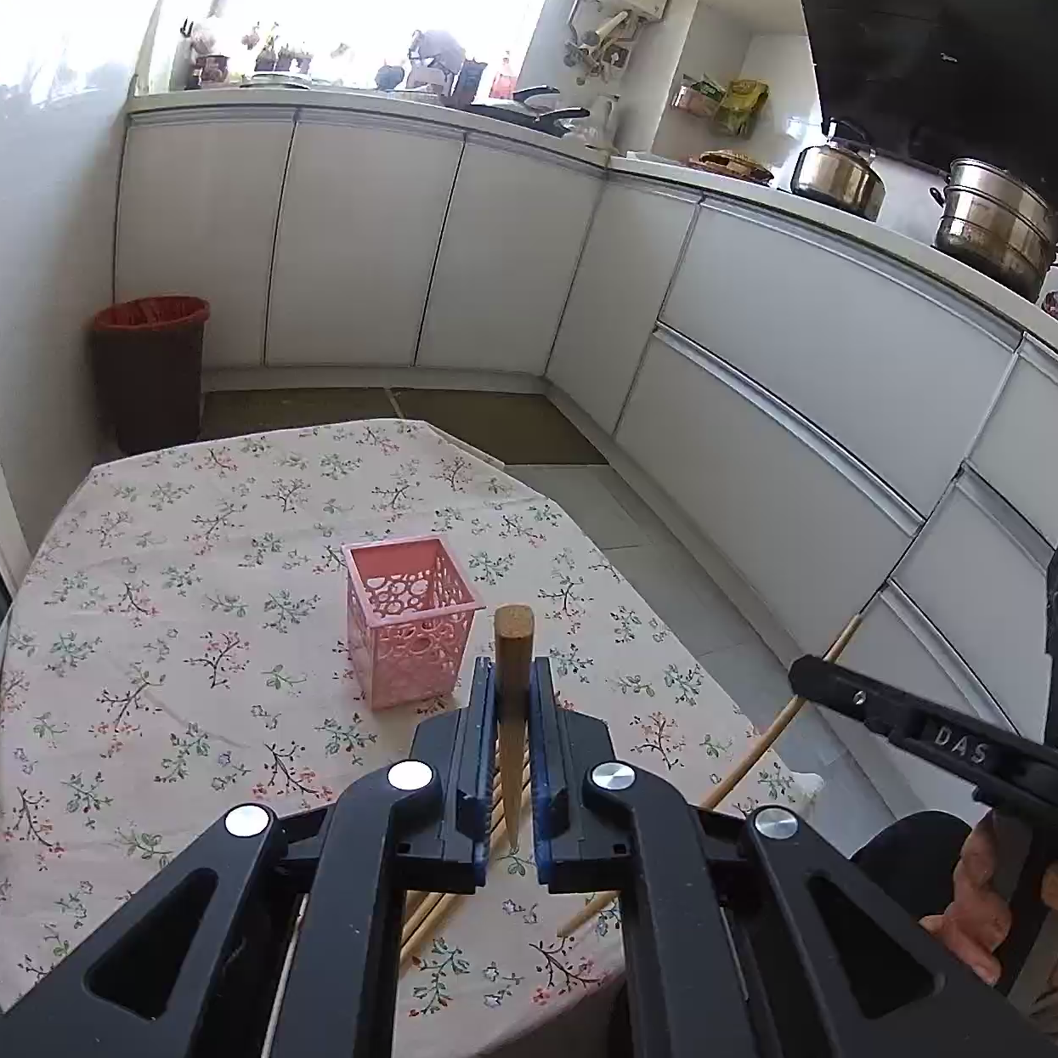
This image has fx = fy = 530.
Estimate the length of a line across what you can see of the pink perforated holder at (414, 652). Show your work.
Actual span: about 11.7 cm
Edge pixels: (404, 538), (423, 698)
Span in the image = sqrt((423 - 404)^2 + (698 - 538)^2) = 161 px
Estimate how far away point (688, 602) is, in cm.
99.6
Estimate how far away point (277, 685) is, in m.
0.357
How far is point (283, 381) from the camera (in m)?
1.222
